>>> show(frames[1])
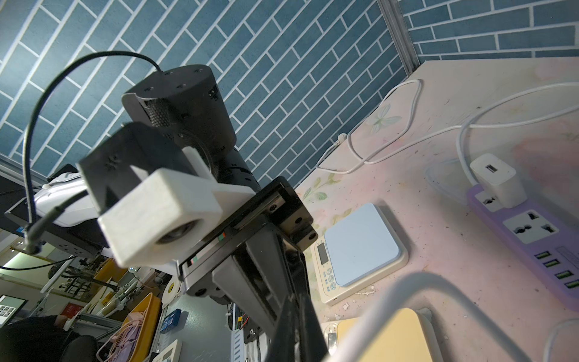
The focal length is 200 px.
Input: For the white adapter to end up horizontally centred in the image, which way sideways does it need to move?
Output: left
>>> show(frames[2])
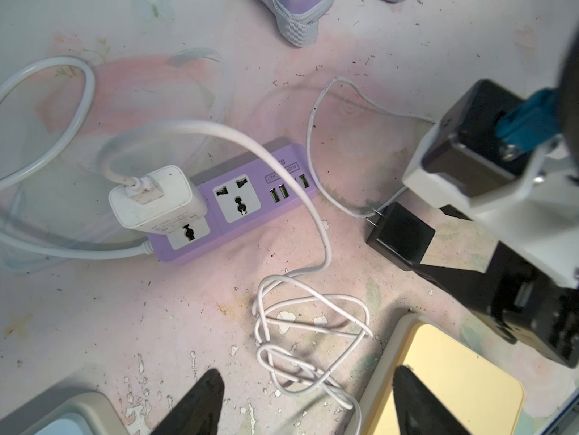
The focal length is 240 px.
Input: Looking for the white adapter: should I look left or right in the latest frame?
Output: left
